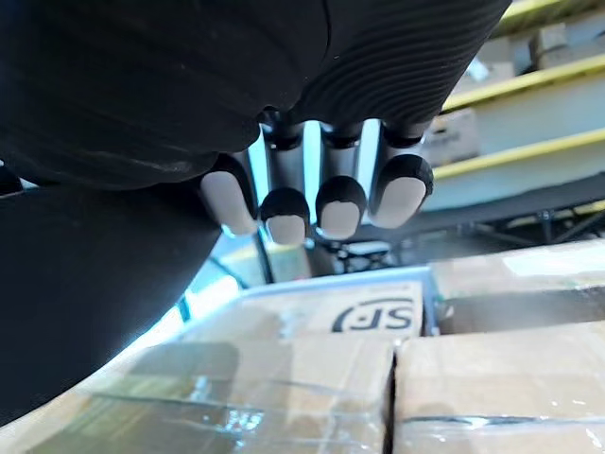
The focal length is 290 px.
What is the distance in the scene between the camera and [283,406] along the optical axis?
13.5cm

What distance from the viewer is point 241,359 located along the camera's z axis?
0.187m

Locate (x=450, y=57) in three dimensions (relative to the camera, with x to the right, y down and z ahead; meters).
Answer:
(0.034, -0.040, 0.062)

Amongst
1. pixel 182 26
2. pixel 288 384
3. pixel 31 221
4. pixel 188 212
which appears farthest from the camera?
pixel 288 384

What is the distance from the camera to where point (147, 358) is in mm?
220

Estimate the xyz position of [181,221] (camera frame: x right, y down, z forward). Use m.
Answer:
(-0.040, -0.006, 0.099)

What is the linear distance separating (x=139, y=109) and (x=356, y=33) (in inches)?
1.68

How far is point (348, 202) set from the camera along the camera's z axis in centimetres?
10.5

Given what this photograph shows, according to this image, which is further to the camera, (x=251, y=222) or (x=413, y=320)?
(x=413, y=320)

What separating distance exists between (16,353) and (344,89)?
0.110 m

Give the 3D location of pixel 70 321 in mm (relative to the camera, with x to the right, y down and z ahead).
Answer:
(-61, 23, 76)

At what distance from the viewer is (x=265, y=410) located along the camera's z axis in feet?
0.441

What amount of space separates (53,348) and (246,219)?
0.231ft

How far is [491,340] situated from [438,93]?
0.440ft

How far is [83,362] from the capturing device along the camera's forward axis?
0.086 m

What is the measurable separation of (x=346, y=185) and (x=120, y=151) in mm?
74

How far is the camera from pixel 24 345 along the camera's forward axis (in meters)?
0.074

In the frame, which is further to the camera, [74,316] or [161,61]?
[74,316]

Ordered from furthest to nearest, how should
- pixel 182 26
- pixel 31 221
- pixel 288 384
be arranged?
pixel 288 384 > pixel 31 221 > pixel 182 26

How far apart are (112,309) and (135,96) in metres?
0.065

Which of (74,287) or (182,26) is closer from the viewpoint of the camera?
(182,26)

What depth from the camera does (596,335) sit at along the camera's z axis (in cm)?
13.3

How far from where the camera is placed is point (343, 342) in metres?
0.173
